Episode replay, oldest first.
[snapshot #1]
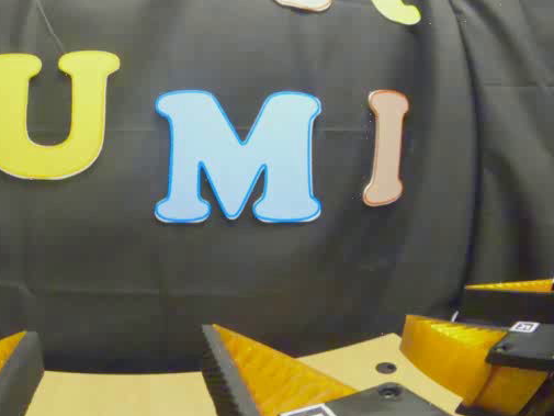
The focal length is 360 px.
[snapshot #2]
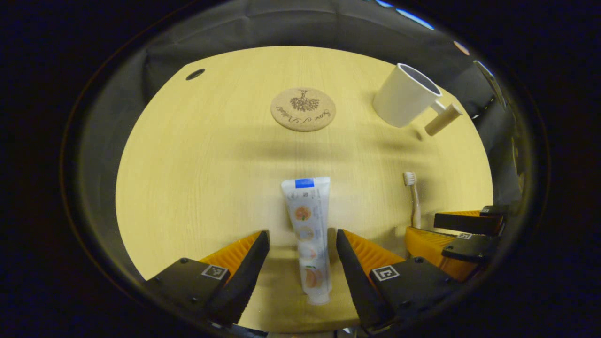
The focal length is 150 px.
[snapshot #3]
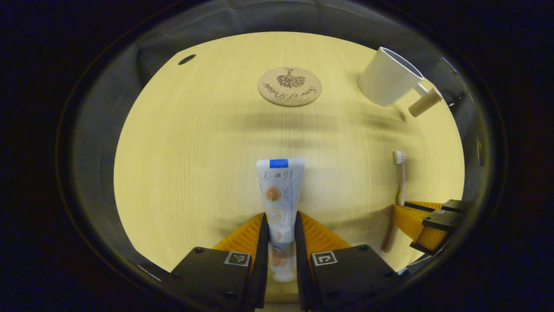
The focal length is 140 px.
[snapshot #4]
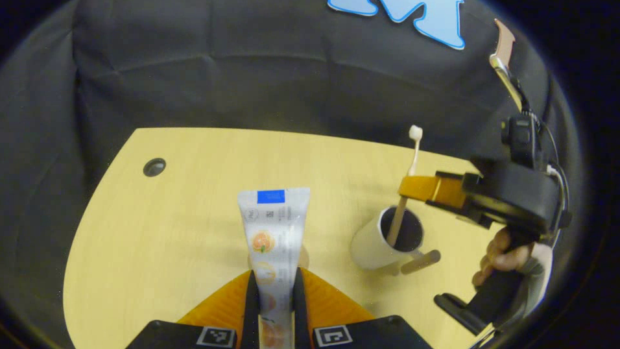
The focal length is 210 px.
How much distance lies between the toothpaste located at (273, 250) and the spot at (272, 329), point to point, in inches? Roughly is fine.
around 3 inches
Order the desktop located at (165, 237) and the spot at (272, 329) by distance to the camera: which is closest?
the spot at (272, 329)
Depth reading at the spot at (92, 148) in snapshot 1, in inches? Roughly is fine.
around 21 inches
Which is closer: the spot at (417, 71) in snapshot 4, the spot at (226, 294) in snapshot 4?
the spot at (226, 294) in snapshot 4
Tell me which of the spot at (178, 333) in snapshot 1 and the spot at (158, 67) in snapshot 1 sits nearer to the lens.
the spot at (158, 67) in snapshot 1
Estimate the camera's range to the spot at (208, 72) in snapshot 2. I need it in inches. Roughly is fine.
around 8 inches
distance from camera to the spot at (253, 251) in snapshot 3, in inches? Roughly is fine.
around 3 inches
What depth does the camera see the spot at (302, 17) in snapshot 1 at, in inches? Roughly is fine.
around 26 inches
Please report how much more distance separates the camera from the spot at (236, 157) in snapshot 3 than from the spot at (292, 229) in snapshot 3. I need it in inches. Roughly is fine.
around 2 inches
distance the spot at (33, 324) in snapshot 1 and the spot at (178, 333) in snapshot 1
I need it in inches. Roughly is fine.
around 12 inches
